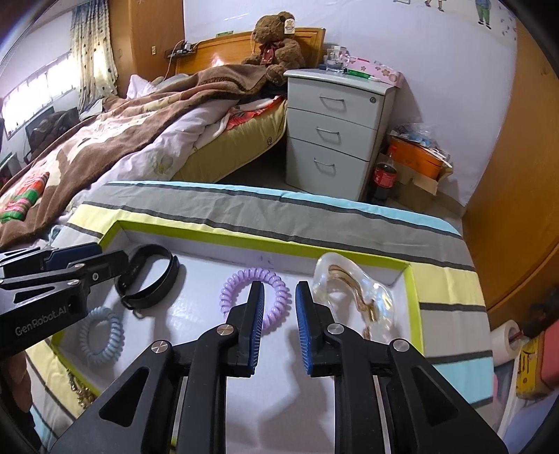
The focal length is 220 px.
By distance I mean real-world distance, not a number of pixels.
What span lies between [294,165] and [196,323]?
0.936 m

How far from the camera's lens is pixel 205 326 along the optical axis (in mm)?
144

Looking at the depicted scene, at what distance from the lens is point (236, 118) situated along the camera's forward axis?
28.54 inches

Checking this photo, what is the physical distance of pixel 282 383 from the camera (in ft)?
0.392

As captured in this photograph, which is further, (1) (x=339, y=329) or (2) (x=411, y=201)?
(2) (x=411, y=201)

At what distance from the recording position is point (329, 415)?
102 mm

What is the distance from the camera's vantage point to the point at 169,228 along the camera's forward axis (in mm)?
171

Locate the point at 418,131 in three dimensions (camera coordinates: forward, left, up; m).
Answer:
(0.824, -0.711, 0.522)

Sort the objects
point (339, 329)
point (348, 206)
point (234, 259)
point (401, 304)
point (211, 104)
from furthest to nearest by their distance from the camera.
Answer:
point (211, 104)
point (348, 206)
point (234, 259)
point (401, 304)
point (339, 329)

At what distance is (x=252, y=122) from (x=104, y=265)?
0.775 m

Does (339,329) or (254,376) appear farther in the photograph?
(254,376)

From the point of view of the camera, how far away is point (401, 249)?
19.5 centimetres

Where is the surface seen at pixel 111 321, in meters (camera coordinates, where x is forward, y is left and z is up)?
(0.131, 0.142, -0.074)

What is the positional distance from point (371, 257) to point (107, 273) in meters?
0.206

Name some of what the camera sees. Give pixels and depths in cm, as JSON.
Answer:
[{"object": "brown blanket", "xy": [115, 129], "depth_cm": 68.2}]

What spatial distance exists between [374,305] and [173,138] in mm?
610

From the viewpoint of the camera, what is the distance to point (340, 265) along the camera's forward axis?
0.464ft

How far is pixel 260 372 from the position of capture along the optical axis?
0.125 metres
